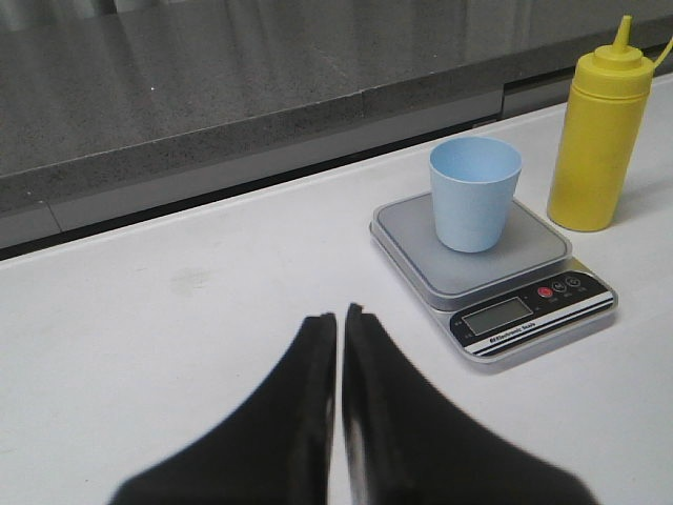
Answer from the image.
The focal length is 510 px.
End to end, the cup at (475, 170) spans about 10 centimetres.
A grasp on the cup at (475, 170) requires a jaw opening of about 6 centimetres.
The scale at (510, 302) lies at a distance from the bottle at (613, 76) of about 21 centimetres.
